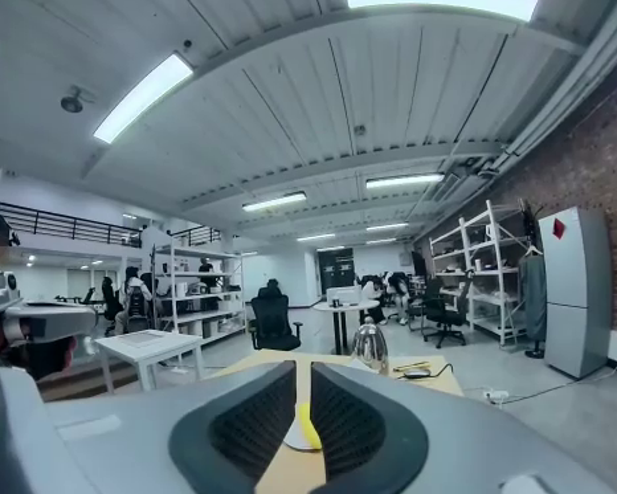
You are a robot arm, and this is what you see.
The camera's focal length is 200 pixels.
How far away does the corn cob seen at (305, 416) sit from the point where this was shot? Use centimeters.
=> That's 43.3 cm.
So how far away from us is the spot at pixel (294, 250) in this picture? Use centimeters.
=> The depth is 543.9 cm.
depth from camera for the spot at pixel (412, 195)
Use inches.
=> Around 164.5 in.
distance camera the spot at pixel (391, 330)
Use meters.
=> Its depth is about 3.583 m.
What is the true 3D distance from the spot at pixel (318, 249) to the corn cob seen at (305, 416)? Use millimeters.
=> roughly 5451 mm
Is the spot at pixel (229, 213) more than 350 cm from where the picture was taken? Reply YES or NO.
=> YES.
